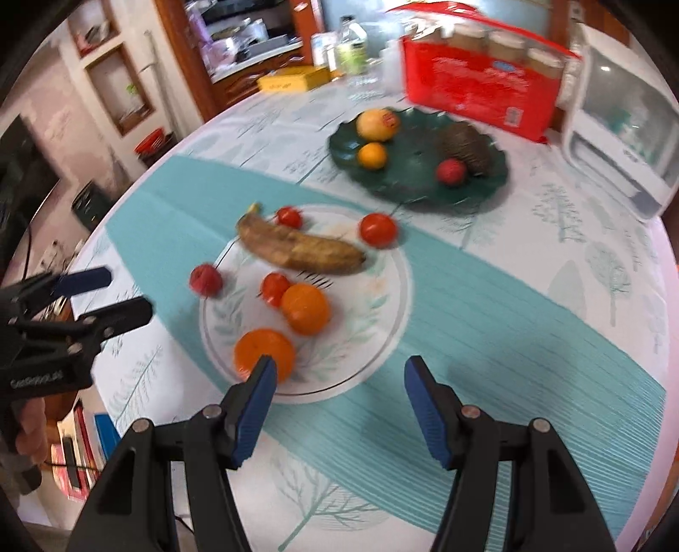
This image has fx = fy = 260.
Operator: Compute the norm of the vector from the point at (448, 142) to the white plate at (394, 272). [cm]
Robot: 18.2 centimetres.
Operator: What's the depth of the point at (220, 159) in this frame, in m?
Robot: 0.376 metres.
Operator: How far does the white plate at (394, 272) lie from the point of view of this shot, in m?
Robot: 0.228 metres.
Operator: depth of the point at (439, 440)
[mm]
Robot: 71 millimetres.
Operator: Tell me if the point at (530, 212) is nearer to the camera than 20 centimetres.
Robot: No.
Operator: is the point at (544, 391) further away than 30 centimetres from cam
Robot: No.
